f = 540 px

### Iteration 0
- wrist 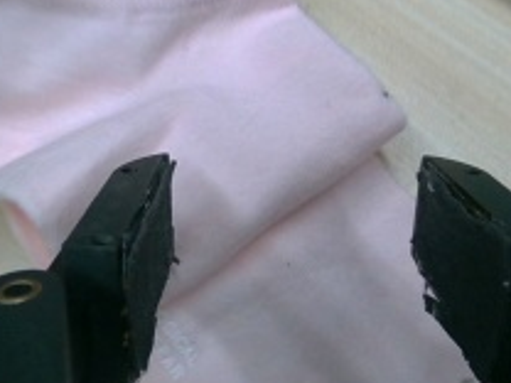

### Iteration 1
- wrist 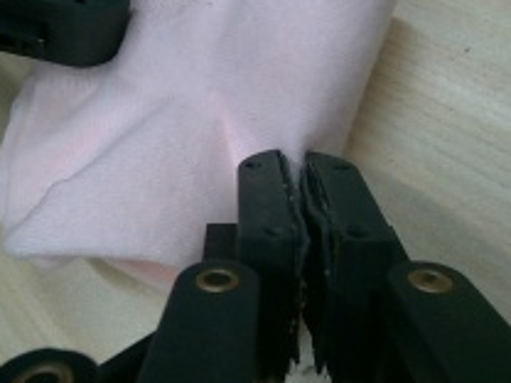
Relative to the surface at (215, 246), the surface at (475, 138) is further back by 3.0 cm.
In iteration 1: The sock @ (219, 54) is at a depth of 10.3 cm.
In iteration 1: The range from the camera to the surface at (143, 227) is 9.3 cm.
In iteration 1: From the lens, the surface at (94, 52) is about 11.6 cm away.
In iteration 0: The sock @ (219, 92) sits 11.2 cm from the camera.
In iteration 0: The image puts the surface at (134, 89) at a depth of 11.7 cm.
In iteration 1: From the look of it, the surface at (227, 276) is 6.9 cm from the camera.
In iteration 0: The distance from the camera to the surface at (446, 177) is 8.7 cm.
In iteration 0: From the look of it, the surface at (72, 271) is 6.6 cm from the camera.
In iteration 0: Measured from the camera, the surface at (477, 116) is 13.9 cm away.
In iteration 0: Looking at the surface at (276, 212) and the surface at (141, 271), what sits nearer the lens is the surface at (141, 271).
